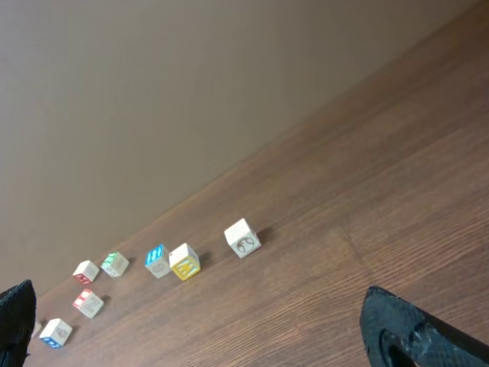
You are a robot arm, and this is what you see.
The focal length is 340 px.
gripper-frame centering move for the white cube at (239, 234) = right by 47 millimeters, down by 156 millimeters
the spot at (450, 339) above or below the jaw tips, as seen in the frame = below
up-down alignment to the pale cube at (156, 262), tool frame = down by 238 millimeters
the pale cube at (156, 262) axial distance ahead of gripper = 314 millimeters
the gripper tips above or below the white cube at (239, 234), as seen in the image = below
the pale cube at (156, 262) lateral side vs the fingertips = left
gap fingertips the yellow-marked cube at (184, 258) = 350 millimeters
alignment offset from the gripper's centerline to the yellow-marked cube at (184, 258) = left by 20 millimeters, down by 205 millimeters
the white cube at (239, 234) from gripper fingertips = 311 millimeters
